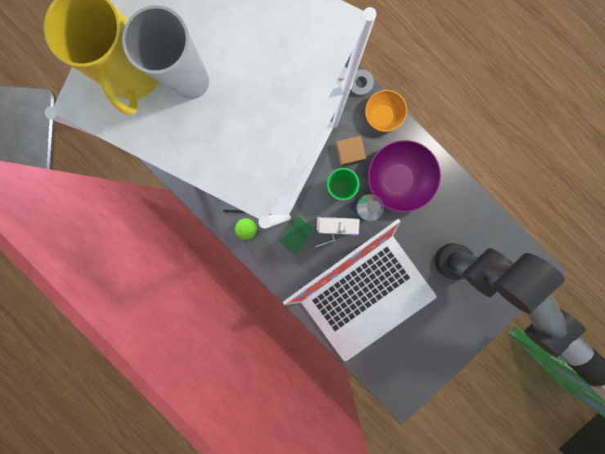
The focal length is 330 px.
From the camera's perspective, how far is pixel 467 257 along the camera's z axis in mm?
822

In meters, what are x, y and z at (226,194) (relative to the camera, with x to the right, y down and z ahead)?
(-0.099, -0.042, 0.425)

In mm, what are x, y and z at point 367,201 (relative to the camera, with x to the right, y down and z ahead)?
(159, -63, 811)

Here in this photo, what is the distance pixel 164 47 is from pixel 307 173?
0.59m

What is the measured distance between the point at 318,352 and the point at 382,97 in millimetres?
1018

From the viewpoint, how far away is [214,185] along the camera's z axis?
42.5cm

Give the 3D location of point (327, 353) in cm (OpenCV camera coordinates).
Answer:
(11.1, 56.6, 148.2)

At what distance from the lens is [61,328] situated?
1.71 m

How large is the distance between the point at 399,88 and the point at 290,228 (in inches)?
44.50

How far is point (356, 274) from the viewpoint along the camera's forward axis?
936mm

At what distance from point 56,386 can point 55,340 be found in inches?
9.60

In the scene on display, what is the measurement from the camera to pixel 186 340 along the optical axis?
705mm

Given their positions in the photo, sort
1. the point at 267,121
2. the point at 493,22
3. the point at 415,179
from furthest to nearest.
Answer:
the point at 493,22 → the point at 415,179 → the point at 267,121

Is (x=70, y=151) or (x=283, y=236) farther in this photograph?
(x=70, y=151)

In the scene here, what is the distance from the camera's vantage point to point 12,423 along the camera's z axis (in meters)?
1.73

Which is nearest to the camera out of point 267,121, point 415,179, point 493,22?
point 267,121

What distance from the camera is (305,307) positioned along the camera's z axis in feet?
3.09

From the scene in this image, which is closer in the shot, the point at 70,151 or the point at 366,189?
the point at 366,189

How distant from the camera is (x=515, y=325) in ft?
5.51

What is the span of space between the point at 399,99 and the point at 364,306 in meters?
0.58

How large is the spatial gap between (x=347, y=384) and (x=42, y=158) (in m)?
1.49

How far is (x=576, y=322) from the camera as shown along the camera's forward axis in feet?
2.31
